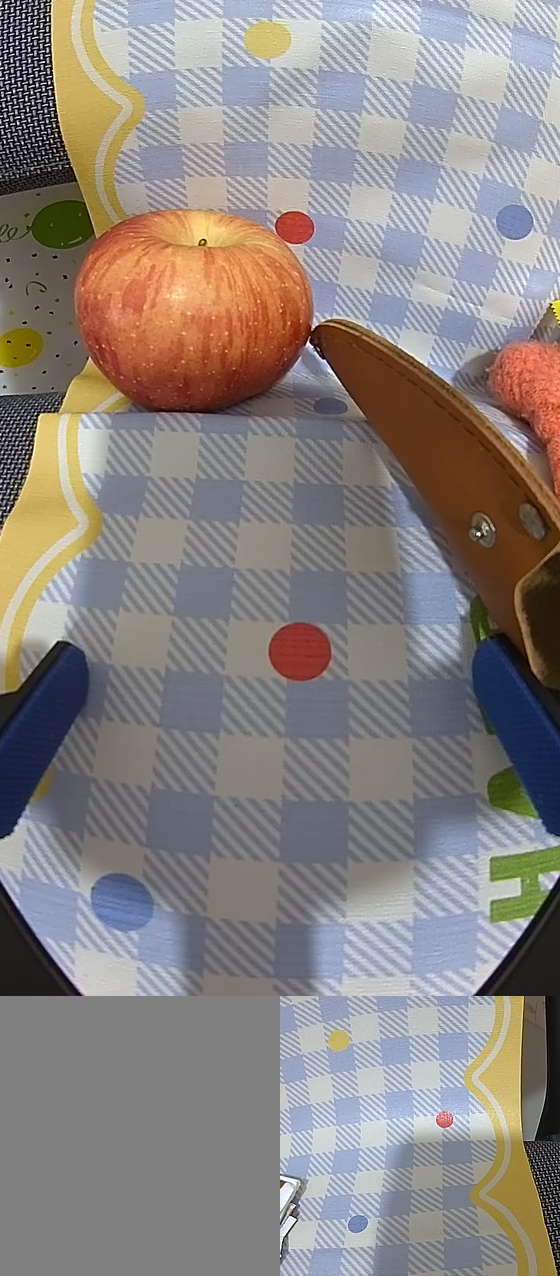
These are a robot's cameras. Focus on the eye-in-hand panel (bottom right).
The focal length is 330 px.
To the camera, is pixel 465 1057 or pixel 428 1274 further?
pixel 465 1057

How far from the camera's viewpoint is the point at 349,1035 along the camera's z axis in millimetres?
174

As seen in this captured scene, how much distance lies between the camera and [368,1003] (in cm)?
16.5

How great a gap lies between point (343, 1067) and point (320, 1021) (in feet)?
0.10

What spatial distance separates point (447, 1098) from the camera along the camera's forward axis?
7.24 inches

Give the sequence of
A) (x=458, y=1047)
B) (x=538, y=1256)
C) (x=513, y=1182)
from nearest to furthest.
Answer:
(x=538, y=1256)
(x=513, y=1182)
(x=458, y=1047)

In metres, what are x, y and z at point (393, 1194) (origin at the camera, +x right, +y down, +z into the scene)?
(-0.013, 0.028, 0.158)

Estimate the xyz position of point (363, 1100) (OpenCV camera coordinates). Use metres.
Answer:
(-0.033, -0.022, 0.189)

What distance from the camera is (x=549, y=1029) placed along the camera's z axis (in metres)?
0.18

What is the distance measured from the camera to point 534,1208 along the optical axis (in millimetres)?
136

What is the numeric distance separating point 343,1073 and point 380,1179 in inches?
2.61

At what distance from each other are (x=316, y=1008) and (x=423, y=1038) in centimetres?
6.2

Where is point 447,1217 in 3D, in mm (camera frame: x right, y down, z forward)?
(12, 36, 141)

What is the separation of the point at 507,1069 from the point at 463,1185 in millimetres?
71

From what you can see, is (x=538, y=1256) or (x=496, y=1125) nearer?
(x=538, y=1256)

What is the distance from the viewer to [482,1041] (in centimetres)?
17.1

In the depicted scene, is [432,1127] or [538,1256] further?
[432,1127]

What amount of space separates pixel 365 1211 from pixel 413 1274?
0.142ft

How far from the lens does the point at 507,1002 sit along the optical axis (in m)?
0.16

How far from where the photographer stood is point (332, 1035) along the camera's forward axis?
17.4 centimetres

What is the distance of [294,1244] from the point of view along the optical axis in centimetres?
14.3

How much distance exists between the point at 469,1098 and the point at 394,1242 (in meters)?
0.09

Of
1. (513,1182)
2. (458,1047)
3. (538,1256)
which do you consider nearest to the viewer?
(538,1256)
